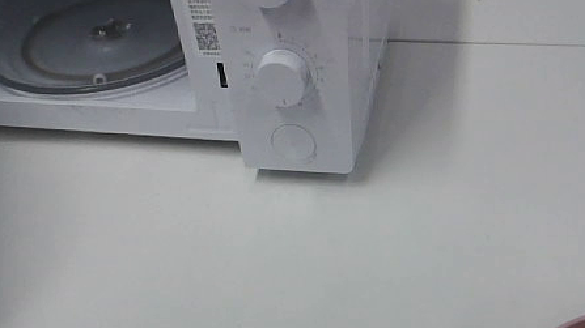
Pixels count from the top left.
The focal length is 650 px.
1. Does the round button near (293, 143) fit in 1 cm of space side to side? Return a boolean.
False
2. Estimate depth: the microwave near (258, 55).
Approx. 46.4 cm.
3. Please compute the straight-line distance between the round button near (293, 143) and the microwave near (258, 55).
Approx. 7.7 cm.
